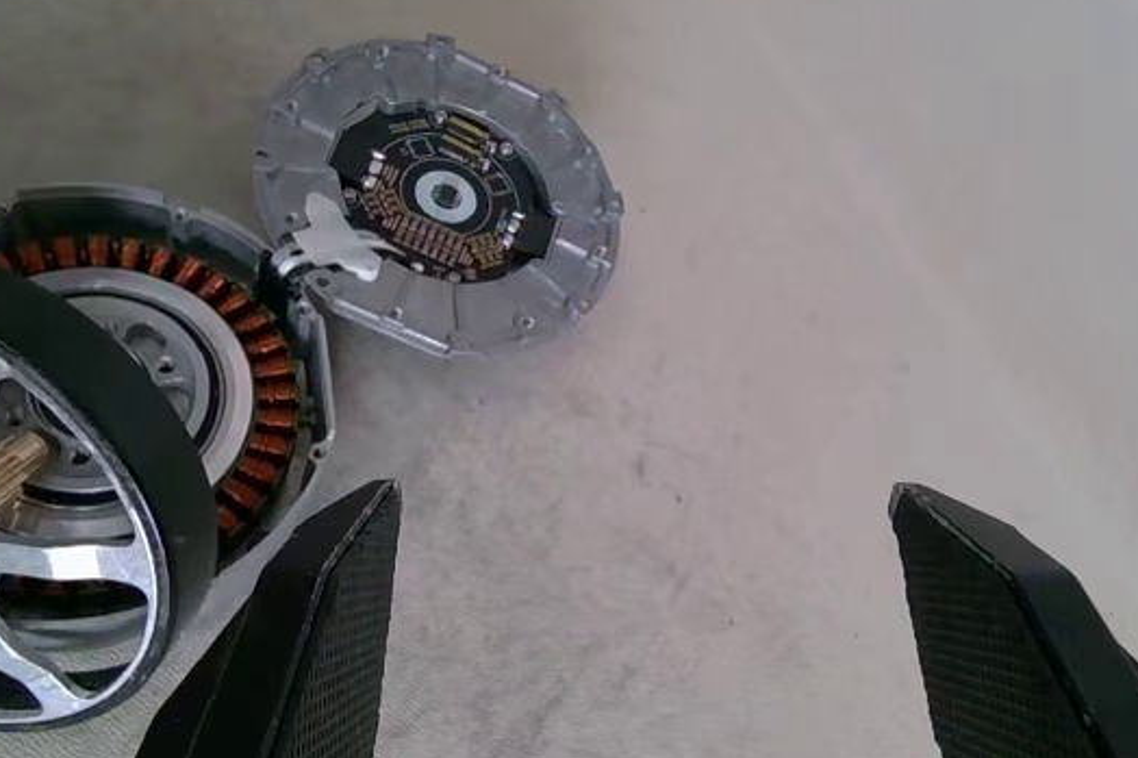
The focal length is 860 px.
The estimated width of the lid at [439, 196] is 3.5 inches.
